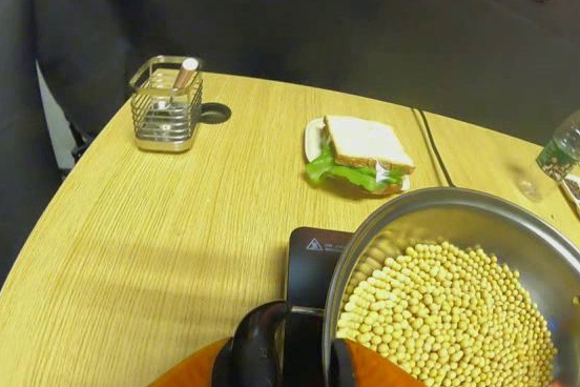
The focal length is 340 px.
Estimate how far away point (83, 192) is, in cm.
32.7
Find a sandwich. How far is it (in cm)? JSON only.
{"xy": [355, 153], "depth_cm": 39.2}
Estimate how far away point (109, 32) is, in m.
0.583
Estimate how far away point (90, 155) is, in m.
0.372
